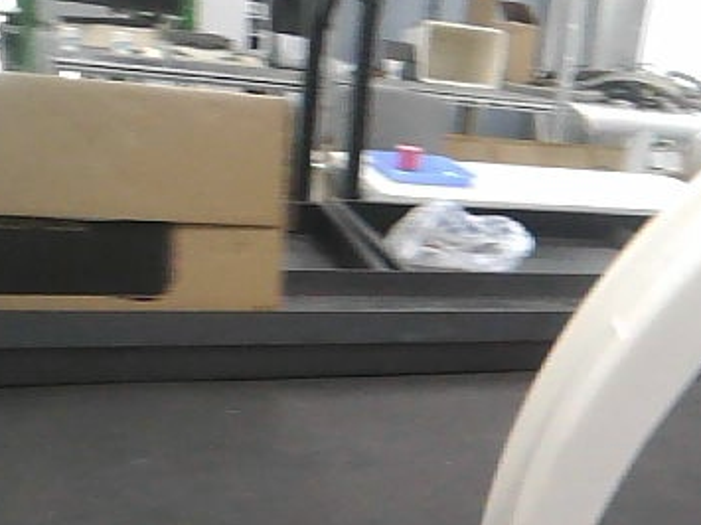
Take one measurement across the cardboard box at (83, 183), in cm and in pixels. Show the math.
True size ≈ 19.6 cm
Edge pixels: (82, 308), (85, 82)
Apparent size = √((85 - 82)² + (308 - 82)²) = 226 px
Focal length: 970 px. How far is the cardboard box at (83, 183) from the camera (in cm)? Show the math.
Distance from the camera = focal length × true size / apparent size = 970 × 19.6 / 226 = 84.1 cm
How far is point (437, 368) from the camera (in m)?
1.029
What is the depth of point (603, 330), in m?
0.095
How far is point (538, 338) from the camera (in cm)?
105.9
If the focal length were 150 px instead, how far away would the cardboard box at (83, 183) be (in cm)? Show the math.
Distance from the camera = focal length × true size / apparent size = 150 × 19.6 / 226 = 13.0 cm
